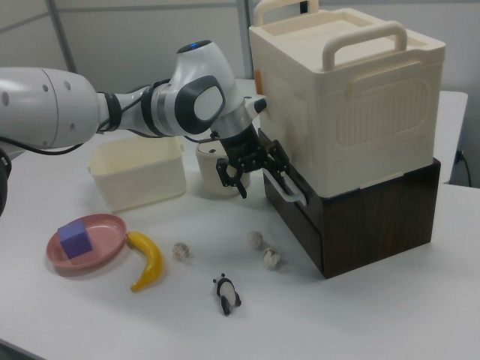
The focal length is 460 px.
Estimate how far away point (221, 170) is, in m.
0.959
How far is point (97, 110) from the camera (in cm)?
63.7
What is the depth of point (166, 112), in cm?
76.8
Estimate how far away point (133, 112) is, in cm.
81.8
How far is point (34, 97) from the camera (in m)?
0.562
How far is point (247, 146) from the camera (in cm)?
89.5
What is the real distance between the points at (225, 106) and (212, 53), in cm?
9.7
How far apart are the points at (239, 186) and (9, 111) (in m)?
0.526
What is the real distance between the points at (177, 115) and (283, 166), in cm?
27.7
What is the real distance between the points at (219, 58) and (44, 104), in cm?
34.4
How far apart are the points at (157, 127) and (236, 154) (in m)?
0.176
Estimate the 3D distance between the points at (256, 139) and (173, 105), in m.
0.212
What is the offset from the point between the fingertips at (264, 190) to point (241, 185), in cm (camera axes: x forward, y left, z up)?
-0.1, 5.1, 1.0
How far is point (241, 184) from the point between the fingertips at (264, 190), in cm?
5.2
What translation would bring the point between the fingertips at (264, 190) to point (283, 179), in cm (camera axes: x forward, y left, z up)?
-2.9, -4.0, 2.3
